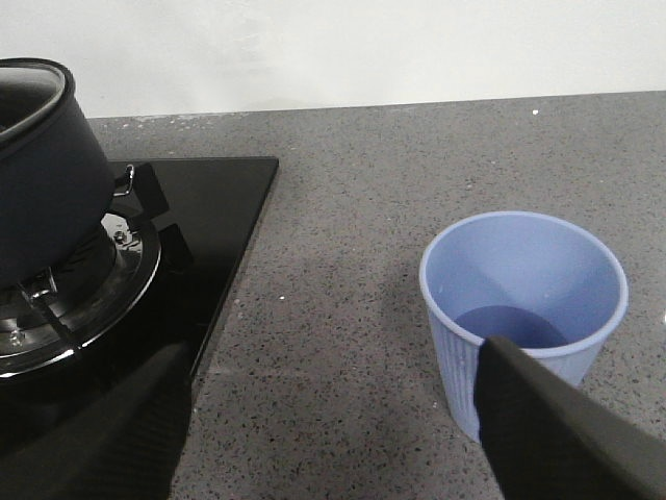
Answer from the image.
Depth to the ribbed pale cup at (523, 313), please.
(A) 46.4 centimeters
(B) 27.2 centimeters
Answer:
(B) 27.2 centimeters
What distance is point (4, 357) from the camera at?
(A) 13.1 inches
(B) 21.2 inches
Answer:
(A) 13.1 inches
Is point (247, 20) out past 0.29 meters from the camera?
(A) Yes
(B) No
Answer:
(A) Yes
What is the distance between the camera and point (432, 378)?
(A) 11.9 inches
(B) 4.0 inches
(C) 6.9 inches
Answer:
(A) 11.9 inches
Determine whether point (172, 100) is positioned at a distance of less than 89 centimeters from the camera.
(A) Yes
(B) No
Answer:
(A) Yes
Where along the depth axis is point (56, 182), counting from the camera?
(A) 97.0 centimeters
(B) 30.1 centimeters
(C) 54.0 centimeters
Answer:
(B) 30.1 centimeters
